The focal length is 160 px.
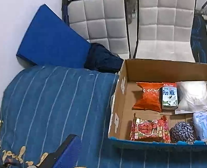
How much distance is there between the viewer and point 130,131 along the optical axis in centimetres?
44.7

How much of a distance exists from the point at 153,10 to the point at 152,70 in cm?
64.7

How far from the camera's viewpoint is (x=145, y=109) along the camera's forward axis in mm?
474

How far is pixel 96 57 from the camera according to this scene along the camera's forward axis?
37.96 inches

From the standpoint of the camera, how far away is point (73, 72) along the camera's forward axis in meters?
0.614

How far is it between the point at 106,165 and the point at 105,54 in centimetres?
71.4

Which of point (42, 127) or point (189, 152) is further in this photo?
point (42, 127)

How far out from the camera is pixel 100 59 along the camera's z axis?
960mm

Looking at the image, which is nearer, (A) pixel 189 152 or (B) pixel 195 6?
(A) pixel 189 152

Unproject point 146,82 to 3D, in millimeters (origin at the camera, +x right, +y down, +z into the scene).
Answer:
(147, -5, 531)

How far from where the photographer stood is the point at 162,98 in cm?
46.6

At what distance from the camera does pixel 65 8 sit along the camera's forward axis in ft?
2.906

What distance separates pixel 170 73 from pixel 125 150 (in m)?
0.275

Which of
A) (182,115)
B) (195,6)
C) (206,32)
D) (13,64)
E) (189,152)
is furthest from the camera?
(206,32)

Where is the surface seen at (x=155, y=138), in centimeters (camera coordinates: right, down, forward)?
(13.2, 14.4, 39.0)

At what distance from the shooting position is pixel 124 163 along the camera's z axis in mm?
400

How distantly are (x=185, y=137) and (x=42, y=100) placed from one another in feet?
1.580

